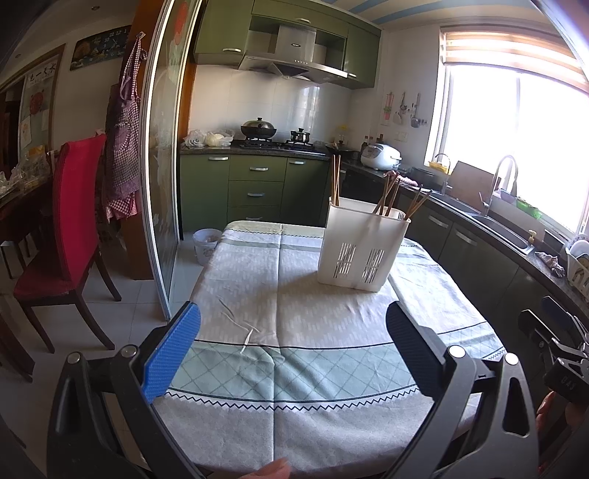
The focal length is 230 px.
Find the depth of the table located at <258, 424>. Reply in plain English.
Answer:
The camera is 0.186 metres from the table located at <258, 424>.
Find the depth of the surface at <157, 141>. Reply in plain English.
Answer:
The camera is 0.891 metres from the surface at <157, 141>.
Find the depth of the surface at <214, 416>. Reply in plain English.
Answer:
The camera is 0.183 metres from the surface at <214, 416>.
Find the depth of the surface at <322, 430>. Reply in plain English.
Answer:
The camera is 0.185 metres from the surface at <322, 430>.
Find the depth of the surface at <441, 174>. Reply in plain English.
Answer:
The camera is 1.423 metres from the surface at <441, 174>.
Find the depth of the surface at <205, 247>. Reply in plain English.
Answer:
The camera is 1.530 metres from the surface at <205, 247>.
